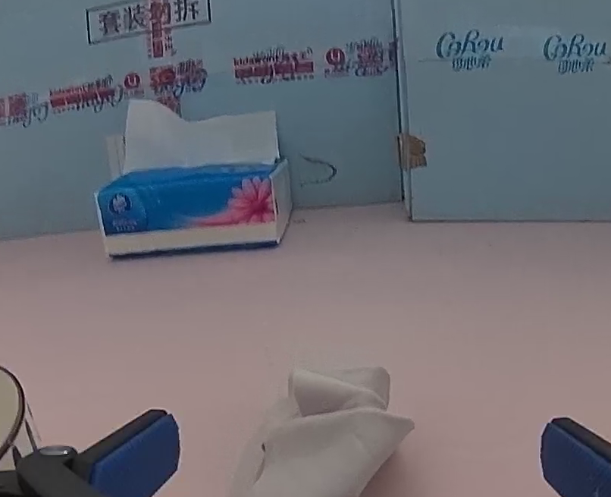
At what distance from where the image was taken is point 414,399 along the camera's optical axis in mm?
259

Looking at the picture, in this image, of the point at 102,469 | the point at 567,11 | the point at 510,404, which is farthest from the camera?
the point at 567,11

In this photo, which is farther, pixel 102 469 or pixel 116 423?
pixel 116 423

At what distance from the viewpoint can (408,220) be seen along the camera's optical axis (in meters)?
0.507

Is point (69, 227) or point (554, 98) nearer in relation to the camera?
point (554, 98)

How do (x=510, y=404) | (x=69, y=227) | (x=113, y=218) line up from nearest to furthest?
(x=510, y=404)
(x=113, y=218)
(x=69, y=227)

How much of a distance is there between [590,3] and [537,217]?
0.197m

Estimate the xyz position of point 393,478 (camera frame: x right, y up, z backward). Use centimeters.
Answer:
(3.5, -9.2, -21.2)

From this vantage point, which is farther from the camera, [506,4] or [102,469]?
[506,4]

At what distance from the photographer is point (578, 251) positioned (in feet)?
1.317

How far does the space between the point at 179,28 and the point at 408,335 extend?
0.381 m

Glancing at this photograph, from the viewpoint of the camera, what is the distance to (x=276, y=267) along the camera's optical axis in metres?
0.434

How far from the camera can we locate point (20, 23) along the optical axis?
20.46 inches

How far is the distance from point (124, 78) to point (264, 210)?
22.3 cm

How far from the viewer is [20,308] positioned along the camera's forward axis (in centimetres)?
41.1

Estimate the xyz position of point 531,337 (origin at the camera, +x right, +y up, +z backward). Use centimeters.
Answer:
(12.7, -5.0, -29.8)

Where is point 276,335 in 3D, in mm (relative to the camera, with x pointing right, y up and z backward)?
(-18, -52, -335)

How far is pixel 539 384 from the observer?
0.838ft

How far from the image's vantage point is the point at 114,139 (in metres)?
0.558

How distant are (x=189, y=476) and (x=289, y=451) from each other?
2.21 inches

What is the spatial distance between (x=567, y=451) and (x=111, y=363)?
27.5cm

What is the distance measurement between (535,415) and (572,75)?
12.36 inches

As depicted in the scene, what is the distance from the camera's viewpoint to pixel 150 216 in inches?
18.37
